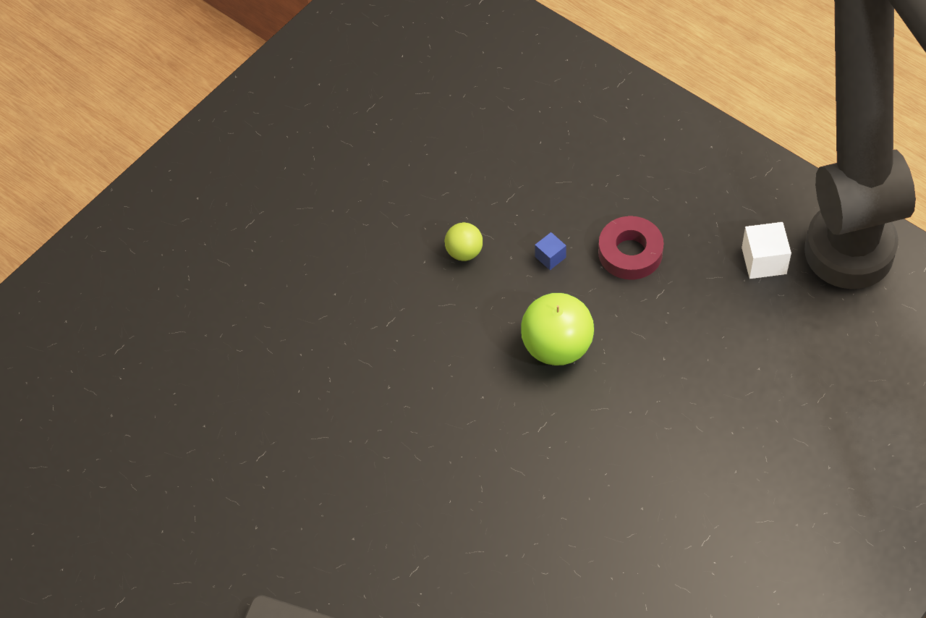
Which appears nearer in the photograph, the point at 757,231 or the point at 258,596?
the point at 258,596

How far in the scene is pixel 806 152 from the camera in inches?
121.47

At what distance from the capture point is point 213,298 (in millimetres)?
1928

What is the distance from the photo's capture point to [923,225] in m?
3.00

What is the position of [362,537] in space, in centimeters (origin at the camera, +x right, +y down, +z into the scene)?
(-9.6, 21.9, 178.0)

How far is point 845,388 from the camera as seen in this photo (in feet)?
6.06

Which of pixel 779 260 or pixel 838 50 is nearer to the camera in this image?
pixel 838 50

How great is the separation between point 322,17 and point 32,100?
1219 mm

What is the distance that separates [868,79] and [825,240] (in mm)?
221

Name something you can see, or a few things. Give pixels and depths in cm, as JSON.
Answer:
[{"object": "ball", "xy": [464, 242], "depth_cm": 191.2}]

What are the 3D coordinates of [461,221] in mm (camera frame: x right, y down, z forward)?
(-1, -93, 1969)

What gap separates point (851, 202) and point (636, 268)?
0.770ft

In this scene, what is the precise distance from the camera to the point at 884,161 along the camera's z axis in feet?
5.88

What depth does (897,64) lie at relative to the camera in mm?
3177

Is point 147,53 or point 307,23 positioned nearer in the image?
point 307,23

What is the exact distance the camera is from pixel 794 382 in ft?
6.08

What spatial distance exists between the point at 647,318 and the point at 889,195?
0.897 feet

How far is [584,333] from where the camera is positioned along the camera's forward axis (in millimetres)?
1830
